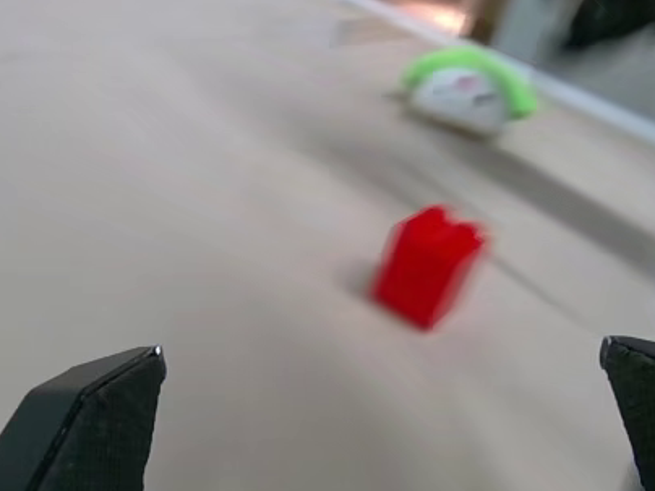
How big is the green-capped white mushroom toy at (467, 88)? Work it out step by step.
Real size ≈ 9.7 cm
Endpoints: (409, 68), (533, 112)
Size in the image = √((533 - 409)² + (112 - 68)²) = 132 px
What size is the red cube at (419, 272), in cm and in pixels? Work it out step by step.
Real size ≈ 4.5 cm
Endpoints: (397, 312), (452, 218)
Size in the image = √((452 - 397)² + (312 - 218)²) = 109 px
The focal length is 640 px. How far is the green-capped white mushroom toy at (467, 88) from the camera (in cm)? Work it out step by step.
Depth = focal length · real size / size in the image = 640 · 9.7 / 132 = 47.0 cm
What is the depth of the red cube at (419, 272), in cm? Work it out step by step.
Depth = focal length · real size / size in the image = 640 · 4.5 / 109 = 26.4 cm
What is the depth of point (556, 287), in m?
0.330
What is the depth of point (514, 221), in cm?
38.4
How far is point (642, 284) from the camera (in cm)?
36.3
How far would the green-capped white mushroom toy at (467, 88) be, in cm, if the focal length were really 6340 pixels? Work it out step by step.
Depth = focal length · real size / size in the image = 6340 · 9.7 / 132 = 465.9 cm
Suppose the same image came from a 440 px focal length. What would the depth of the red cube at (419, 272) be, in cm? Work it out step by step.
Depth = focal length · real size / size in the image = 440 · 4.5 / 109 = 18.2 cm
